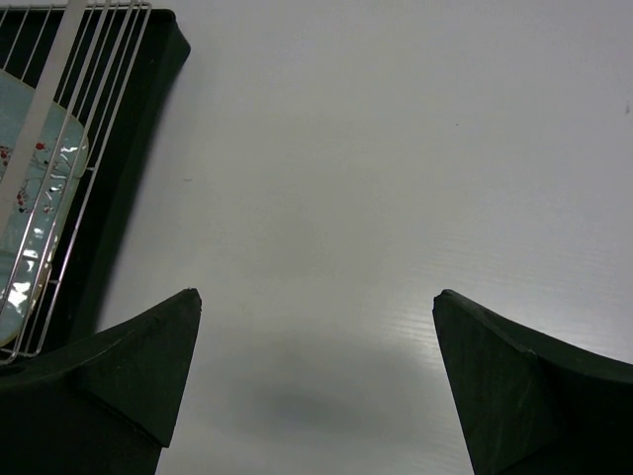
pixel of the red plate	not in view
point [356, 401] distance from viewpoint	31.4 cm
